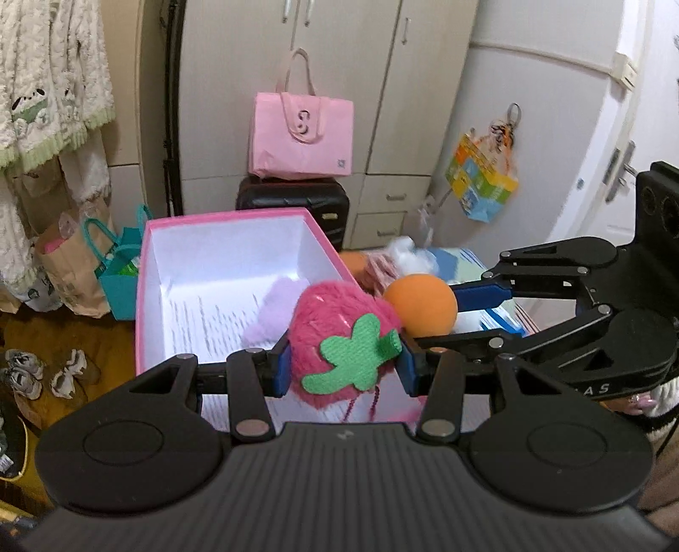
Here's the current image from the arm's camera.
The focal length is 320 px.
Question: Looking at this photo, is the pink tote bag at column 304, row 132 or the lilac plush at column 276, row 306 farther from where the picture was taken?
Answer: the pink tote bag

Question: How far are the ball at column 422, row 304 and the fluffy pink strawberry plush at column 341, row 331 from each other?
Answer: 5 cm

Question: Which lies at a shorter distance from the camera: the blue wipes pack at column 497, row 316 or the open pink box at column 142, row 297?
Answer: the open pink box

Question: Give me the depth of the fluffy pink strawberry plush at column 341, row 331.
Answer: 13 cm

Question: 31 cm — is the white plush at column 410, row 255 closer than that to the camera?
Answer: nope

Question: depth from camera for the ball at column 422, row 304
Answer: 16 cm

